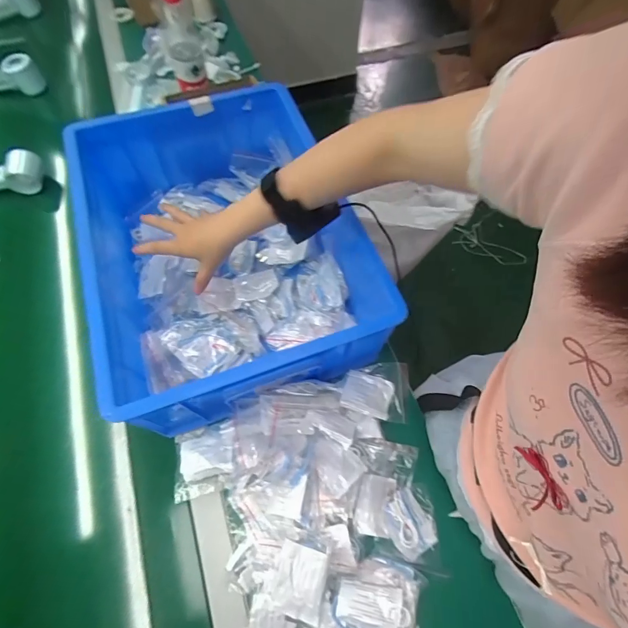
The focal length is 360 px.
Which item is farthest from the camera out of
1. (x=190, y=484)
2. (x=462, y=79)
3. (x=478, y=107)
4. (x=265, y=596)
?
(x=462, y=79)

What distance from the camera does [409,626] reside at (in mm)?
401

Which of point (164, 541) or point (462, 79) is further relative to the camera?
point (462, 79)

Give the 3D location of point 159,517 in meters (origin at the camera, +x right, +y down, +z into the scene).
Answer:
(-0.382, 0.505, 0.908)

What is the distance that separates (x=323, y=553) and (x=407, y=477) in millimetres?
146

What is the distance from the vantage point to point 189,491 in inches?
18.56

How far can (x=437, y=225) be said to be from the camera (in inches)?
27.99

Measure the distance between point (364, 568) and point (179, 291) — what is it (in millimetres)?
455

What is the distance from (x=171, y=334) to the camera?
53.3 cm

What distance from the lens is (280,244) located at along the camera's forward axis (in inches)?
24.35

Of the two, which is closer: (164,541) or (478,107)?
(478,107)

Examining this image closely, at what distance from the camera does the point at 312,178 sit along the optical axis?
0.358 m

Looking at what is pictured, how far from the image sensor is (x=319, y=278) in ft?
1.960

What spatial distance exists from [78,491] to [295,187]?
0.907 metres

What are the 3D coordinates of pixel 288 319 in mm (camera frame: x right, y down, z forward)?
(-39, 9, 566)

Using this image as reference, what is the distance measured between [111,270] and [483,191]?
0.491 metres

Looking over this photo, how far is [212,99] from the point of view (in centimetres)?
58.2

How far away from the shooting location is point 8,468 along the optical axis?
2.582ft

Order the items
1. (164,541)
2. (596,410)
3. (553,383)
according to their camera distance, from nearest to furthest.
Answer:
(596,410) → (553,383) → (164,541)

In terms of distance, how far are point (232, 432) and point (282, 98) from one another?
520 millimetres

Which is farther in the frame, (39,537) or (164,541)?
(164,541)

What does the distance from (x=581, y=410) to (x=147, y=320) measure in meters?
0.556

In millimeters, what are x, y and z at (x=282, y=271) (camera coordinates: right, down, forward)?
(-52, -71, 612)
